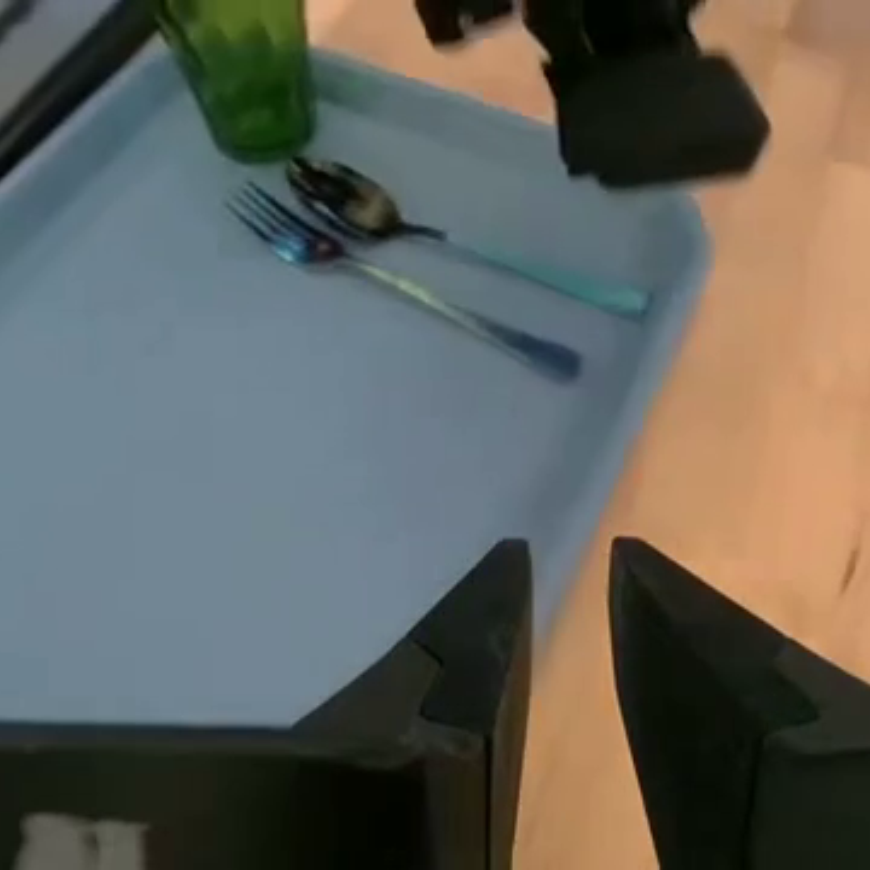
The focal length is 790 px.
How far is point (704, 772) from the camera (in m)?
0.069
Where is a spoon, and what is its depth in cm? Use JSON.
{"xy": [341, 194], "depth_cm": 43.5}
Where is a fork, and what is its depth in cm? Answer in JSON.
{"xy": [303, 245], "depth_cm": 42.3}
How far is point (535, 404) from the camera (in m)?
0.383
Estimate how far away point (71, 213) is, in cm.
43.1
